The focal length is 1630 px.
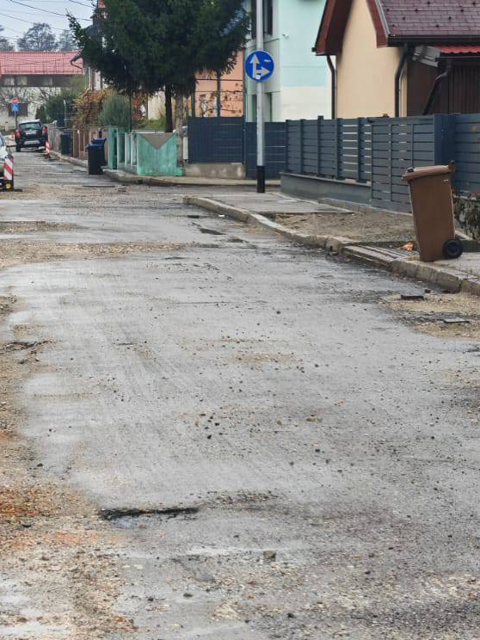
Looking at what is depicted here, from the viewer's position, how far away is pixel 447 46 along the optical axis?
31247 mm

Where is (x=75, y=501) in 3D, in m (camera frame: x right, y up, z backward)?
(-0.76, -0.84, -7.49)

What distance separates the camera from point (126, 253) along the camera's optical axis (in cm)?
2192

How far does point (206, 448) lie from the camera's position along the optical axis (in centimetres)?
871

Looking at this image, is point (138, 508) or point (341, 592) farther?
point (138, 508)

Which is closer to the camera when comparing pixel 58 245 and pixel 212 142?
pixel 58 245

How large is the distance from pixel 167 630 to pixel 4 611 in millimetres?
635

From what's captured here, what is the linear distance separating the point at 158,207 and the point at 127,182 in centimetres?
1556

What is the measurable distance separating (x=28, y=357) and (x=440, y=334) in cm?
357

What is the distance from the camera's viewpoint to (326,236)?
2350cm

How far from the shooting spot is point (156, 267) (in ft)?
65.0

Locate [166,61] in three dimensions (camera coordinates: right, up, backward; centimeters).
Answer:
(-245, 861, -5443)

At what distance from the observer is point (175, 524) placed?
23.2ft

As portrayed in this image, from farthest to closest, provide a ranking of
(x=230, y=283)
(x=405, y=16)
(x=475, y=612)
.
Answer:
1. (x=405, y=16)
2. (x=230, y=283)
3. (x=475, y=612)

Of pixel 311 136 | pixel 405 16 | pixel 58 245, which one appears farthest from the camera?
pixel 311 136

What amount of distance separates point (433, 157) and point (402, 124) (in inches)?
90.5

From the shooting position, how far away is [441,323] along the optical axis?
1433cm

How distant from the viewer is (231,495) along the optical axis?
7.60 metres

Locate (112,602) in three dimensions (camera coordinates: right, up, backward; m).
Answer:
(-0.47, -1.03, -5.91)

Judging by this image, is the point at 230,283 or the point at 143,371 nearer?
the point at 143,371

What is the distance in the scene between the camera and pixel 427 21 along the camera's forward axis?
31423mm

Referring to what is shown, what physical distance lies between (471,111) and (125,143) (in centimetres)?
2713

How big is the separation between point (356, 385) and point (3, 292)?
274 inches
